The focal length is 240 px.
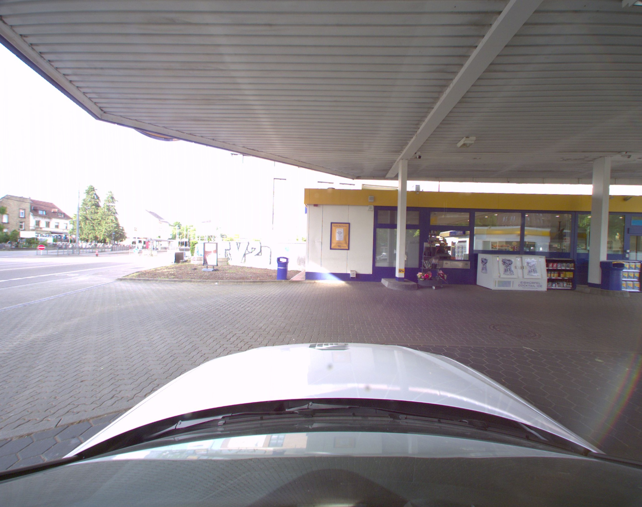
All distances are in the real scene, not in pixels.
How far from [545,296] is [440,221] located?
255 inches

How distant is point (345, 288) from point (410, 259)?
3074 mm

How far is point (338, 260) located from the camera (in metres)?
9.38

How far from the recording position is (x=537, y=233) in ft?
44.4

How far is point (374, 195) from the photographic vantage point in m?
9.23

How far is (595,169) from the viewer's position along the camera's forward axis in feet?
27.4

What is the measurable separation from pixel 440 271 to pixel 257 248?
39.3ft

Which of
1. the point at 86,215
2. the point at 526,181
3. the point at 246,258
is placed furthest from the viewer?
the point at 86,215

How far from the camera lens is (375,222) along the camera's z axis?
9349 mm

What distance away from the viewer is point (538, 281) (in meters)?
8.23

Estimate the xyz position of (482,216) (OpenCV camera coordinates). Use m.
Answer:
(7.19, -1.59, 10.99)

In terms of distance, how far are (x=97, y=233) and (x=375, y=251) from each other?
79819mm

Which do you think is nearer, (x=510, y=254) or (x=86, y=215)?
(x=510, y=254)

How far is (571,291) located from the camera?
8.18m

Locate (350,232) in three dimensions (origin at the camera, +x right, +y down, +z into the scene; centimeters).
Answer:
(98, -74, 933)

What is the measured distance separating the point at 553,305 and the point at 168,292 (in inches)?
453

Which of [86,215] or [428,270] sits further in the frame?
[86,215]

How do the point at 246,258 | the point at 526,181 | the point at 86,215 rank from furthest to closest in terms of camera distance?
the point at 86,215, the point at 246,258, the point at 526,181

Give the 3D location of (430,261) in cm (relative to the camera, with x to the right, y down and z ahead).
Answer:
(370, 34, 850)

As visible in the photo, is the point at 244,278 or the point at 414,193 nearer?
the point at 414,193

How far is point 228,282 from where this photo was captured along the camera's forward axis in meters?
9.59

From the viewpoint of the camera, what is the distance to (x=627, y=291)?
8499 millimetres

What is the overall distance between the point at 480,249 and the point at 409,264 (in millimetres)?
2755
